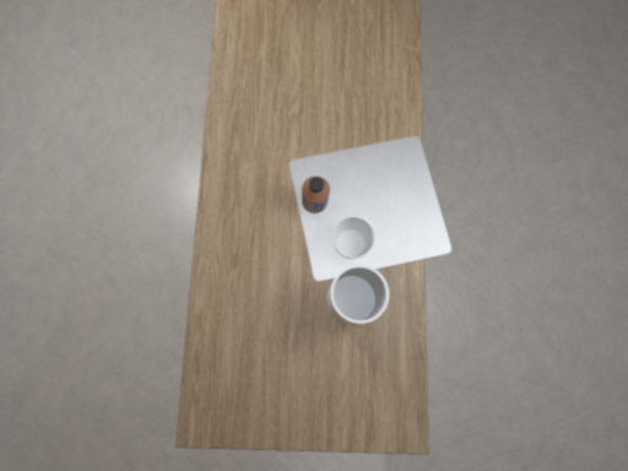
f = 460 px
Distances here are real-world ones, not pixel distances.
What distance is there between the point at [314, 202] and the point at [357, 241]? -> 13.7 centimetres.
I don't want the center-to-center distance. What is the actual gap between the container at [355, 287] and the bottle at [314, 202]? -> 14.7 centimetres.
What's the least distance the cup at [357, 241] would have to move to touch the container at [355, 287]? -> 2.3 centimetres.
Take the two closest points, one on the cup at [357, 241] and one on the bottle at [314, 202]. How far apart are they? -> 5.1 centimetres.
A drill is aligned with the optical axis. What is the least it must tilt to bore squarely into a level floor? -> 12 deg.
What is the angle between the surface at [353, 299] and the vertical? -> 90 deg.
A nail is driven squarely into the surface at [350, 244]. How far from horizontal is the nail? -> 90 deg.
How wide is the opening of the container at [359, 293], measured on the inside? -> 9.9 centimetres.
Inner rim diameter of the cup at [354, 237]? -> 8.4 centimetres.
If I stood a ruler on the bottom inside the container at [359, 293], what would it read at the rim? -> 13.0 centimetres.
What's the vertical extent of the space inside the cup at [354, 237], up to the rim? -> 6.4 centimetres.
